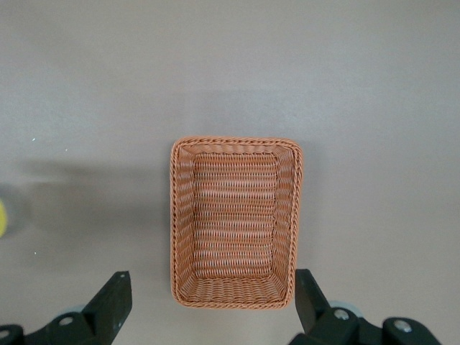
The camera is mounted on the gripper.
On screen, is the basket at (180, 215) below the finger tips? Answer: No.
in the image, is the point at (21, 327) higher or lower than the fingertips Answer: Lower.
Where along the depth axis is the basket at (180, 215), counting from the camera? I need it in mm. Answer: About 542mm.
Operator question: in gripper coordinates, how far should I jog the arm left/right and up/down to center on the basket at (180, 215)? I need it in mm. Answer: Left 85mm, then down 65mm.
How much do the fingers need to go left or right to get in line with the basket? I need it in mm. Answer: Left 85mm.
